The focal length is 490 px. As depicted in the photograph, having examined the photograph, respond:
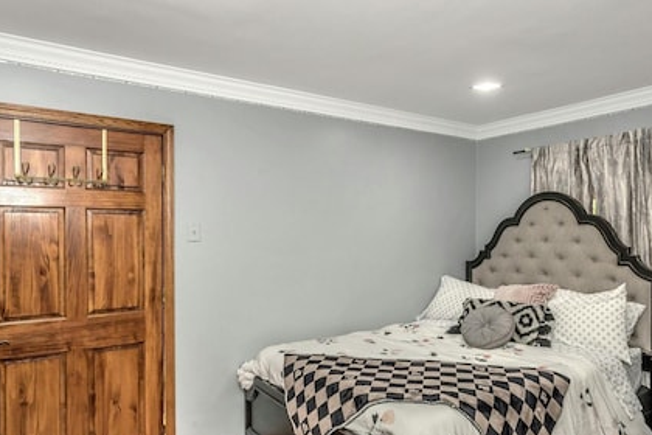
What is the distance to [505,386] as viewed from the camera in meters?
2.32

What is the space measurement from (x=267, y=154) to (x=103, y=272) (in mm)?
1292

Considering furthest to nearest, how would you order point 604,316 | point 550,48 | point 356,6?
1. point 604,316
2. point 550,48
3. point 356,6

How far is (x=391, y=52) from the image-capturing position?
274 cm

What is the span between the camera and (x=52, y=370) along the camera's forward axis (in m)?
2.74

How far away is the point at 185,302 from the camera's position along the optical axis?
122 inches

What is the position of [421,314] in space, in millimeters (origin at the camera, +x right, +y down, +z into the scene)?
(817, 829, 4137)

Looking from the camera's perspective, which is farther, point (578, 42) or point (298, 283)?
point (298, 283)

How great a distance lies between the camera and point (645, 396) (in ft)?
10.0

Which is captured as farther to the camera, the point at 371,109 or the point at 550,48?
the point at 371,109

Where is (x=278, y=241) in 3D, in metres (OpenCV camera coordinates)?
(-0.33, 0.17, 3.48)

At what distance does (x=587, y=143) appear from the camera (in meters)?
3.73

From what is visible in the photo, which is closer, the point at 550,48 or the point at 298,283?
the point at 550,48

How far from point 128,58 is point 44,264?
1.25 metres

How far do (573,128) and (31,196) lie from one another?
377 cm

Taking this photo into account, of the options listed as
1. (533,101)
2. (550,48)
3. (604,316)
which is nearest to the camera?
(550,48)

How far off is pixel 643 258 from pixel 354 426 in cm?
251

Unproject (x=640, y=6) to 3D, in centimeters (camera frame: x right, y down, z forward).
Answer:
(138, -92, 217)

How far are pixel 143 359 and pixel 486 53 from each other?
2.68 meters

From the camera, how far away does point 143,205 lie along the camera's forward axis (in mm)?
3027

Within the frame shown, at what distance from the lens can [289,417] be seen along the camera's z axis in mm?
2648

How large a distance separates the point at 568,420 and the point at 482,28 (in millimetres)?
2055

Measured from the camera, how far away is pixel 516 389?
2.32 metres
